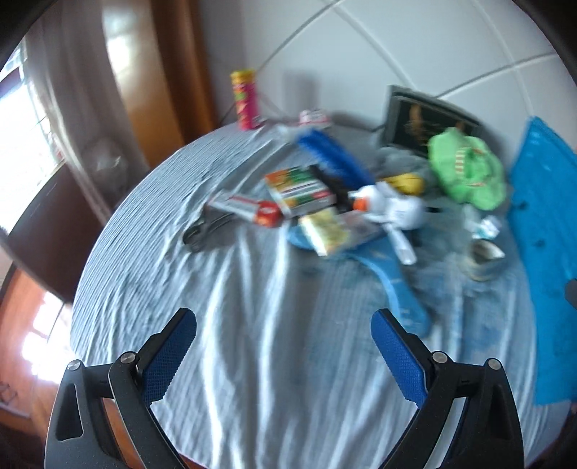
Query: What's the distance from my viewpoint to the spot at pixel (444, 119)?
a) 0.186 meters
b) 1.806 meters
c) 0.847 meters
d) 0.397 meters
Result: d
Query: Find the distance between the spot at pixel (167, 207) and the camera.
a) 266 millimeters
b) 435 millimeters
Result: b
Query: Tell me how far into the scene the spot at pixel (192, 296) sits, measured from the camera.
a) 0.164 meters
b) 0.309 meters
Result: b
